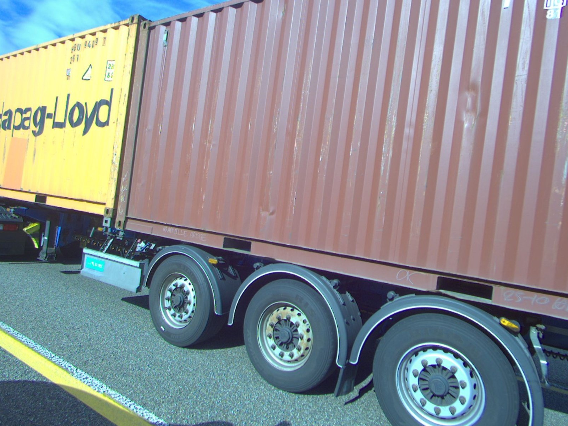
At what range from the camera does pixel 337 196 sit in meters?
2.97

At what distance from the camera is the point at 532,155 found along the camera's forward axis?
227cm

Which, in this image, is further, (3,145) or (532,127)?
(3,145)

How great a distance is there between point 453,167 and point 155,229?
3.24 metres

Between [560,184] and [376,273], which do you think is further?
[376,273]

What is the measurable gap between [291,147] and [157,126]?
196cm

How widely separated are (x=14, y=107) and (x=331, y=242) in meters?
6.50

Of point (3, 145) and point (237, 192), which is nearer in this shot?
point (237, 192)

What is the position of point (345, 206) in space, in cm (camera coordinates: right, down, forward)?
(52, -5, 296)

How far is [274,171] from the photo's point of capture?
133 inches

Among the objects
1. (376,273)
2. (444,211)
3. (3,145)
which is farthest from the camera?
(3,145)

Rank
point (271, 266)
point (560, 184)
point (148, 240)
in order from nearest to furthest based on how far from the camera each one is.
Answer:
point (560, 184) → point (271, 266) → point (148, 240)

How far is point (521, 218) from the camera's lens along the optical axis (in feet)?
7.45

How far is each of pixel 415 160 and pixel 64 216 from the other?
6222 millimetres

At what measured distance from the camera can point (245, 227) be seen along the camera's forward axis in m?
3.47

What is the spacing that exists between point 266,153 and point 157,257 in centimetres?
261

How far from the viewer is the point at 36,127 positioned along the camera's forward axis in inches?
231

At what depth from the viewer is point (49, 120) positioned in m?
5.65

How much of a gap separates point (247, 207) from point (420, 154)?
1.66m

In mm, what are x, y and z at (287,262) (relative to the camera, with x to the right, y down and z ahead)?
(34, 433, 3192)

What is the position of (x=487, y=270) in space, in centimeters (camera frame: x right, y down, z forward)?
(144, 39, 243)

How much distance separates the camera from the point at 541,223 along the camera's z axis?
2236mm

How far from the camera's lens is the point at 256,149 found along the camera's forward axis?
3425 millimetres
